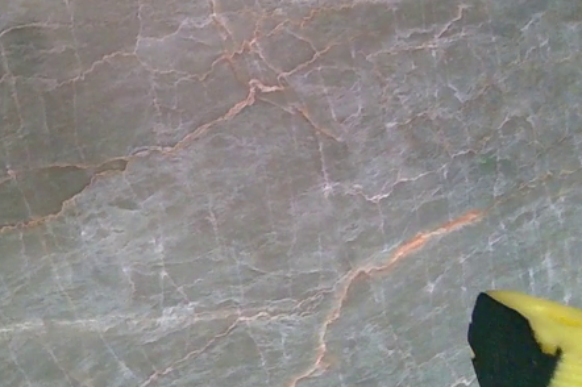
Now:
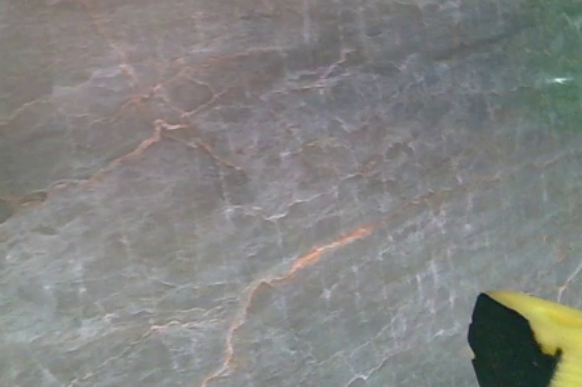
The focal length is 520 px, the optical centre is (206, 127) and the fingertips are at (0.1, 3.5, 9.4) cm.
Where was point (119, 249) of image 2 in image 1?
[205, 228]
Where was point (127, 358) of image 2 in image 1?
[210, 353]
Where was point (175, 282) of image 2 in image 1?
[266, 268]
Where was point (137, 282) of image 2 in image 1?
[224, 267]
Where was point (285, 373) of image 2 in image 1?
[381, 375]
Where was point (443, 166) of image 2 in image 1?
[564, 145]
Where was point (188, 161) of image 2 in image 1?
[285, 129]
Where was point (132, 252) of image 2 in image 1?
[219, 232]
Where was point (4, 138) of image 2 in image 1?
[81, 96]
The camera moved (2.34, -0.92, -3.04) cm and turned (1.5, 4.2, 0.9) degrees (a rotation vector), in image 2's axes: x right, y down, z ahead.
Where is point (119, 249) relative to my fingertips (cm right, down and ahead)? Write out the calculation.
In image 1: (205, 228)
Lens distortion: small
With the camera's turn undone = (205, 228) rotated by (-1.5, -4.2, -0.9) degrees = (168, 243)
Shift in x = 168 - 119 = 49 px
Pixels from centre = 168 - 206 = -38 px
Depth = (focal length * move right - pixels from centre * move ahead) / shift = (520 * 2.34 - (-38) * (-3.04)) / 49 = (1216.8 - 115.52) / 49 = 1101.28 / 49 = 22.5 cm
Right of the camera = (x - centre x) * depth / focal length = (119 - 206) * 22.5 / 520 = -3.8 cm
Down from the camera = (y - centre y) * depth / focal length = (249 - 127) * 22.5 / 520 = 5.3 cm
Offset = (right, down, depth) - fingertips = (-3.8, 5.3, 22.5) - (0.1, 3.5, 9.4) = (-3.9, 1.8, 13.1) cm
Between the fingers? no
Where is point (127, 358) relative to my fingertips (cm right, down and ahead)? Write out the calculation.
In image 1: (210, 353)
Lens distortion: small
With the camera's turn undone = (210, 353) rotated by (-1.5, -4.2, -0.9) degrees = (175, 370)
Shift in x = 175 - 127 = 48 px
Pixels from centre = 175 - 206 = -31 px
Depth = (focal length * move right - pixels from centre * move ahead) / shift = (520 * 2.34 - (-31) * (-3.04)) / 48 = (1216.8 - 94.24) / 48 = 1122.56 / 48 = 23.4 cm
Right of the camera = (x - centre x) * depth / focal length = (127 - 206) * 23.4 / 520 = -3.6 cm
Down from the camera = (y - centre y) * depth / focal length = (358 - 127) * 23.4 / 520 = 10.4 cm
Offset = (right, down, depth) - fingertips = (-3.6, 10.4, 23.4) - (0.1, 3.5, 9.4) = (-3.7, 6.9, 14.0) cm
Between the fingers? no
